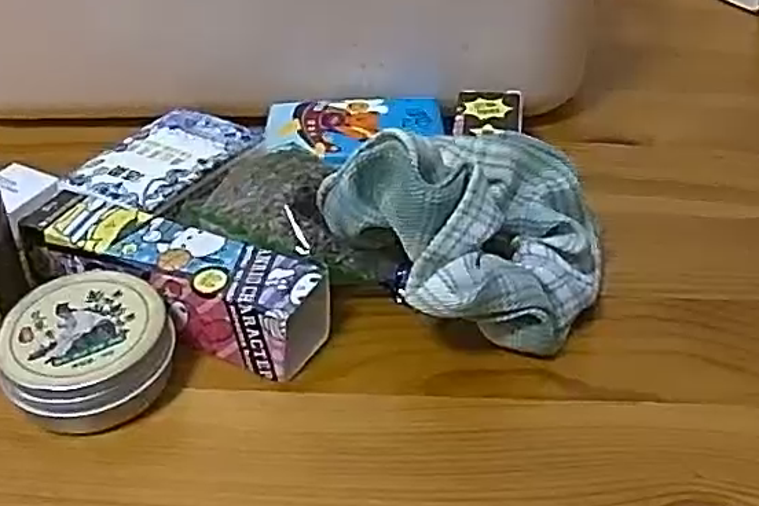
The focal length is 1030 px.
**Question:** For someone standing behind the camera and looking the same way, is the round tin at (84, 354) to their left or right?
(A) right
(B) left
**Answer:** B

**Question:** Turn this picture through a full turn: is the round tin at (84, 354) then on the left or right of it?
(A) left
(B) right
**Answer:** A

